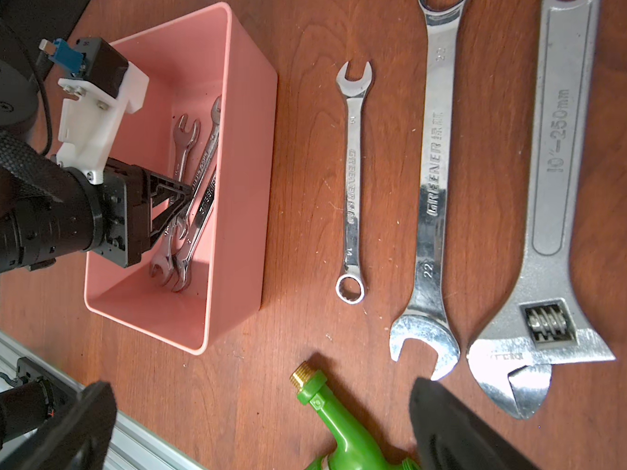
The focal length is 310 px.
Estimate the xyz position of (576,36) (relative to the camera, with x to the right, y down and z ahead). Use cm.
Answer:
(14.6, -10.5, 19.8)

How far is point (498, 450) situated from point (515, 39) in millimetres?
227

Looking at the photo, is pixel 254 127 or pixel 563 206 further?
pixel 254 127

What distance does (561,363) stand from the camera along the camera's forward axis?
0.687ft

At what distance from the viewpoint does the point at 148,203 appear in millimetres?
231

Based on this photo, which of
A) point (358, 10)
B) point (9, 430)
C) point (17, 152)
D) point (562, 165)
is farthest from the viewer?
point (9, 430)

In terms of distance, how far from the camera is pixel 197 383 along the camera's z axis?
1.069 ft

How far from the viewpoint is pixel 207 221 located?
1.028 ft

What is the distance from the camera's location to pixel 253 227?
26.0 cm

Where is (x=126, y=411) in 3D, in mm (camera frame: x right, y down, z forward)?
(-237, 208, 373)

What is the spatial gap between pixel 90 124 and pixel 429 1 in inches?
9.83

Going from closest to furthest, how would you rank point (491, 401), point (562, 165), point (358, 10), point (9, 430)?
point (562, 165)
point (491, 401)
point (358, 10)
point (9, 430)

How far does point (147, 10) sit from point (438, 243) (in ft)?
1.355

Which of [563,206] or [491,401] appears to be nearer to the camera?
[563,206]

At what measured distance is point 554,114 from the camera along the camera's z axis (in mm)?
202

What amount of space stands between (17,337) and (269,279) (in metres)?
0.550

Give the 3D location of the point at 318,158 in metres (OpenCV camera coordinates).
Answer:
(0.002, -0.061, 0.267)

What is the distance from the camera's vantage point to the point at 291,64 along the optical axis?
10.92 inches

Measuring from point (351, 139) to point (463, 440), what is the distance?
0.204m

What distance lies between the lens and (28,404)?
1.308 feet

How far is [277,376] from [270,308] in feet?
0.183

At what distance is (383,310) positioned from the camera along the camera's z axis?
0.813ft

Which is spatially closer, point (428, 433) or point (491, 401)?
point (428, 433)
